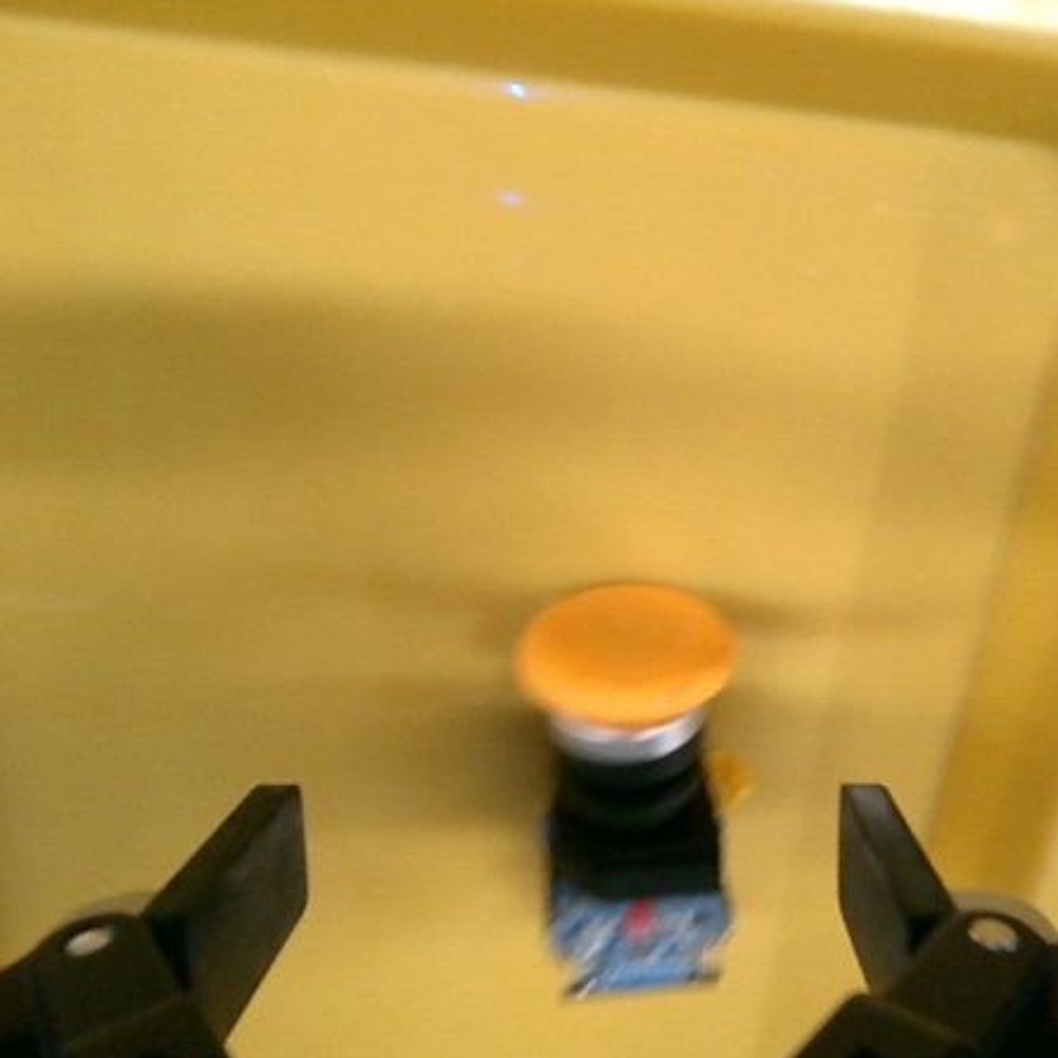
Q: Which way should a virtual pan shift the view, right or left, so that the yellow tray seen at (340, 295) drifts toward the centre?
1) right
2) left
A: 2
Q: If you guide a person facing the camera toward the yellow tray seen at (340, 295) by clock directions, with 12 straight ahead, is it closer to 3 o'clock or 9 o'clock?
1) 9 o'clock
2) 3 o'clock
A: 2
